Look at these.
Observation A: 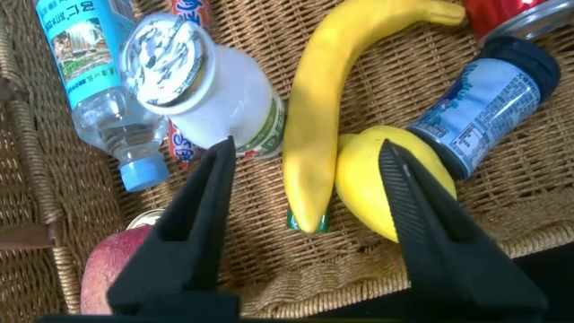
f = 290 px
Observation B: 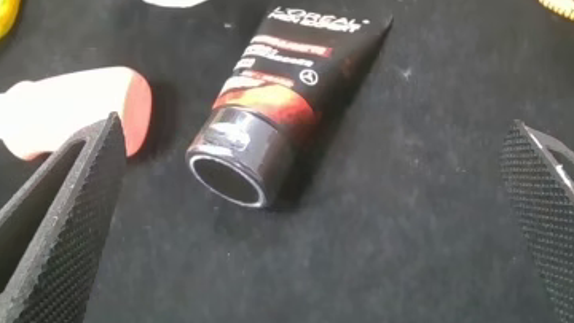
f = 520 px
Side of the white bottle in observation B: left.
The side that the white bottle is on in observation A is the left.
